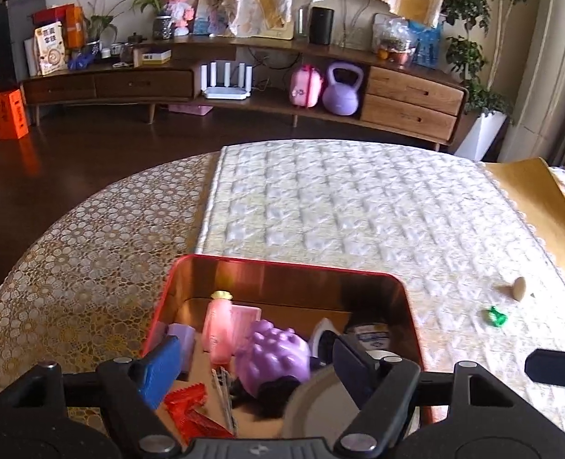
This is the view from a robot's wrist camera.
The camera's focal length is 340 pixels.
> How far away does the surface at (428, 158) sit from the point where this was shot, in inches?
Around 23.9 in.
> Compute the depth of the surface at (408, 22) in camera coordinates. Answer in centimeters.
Around 149.4 cm.
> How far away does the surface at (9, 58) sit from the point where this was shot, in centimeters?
Around 138.3 cm.
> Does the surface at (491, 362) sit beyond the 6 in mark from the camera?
Yes.
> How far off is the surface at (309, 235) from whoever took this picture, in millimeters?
Around 389 mm.
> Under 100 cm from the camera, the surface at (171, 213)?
Yes.
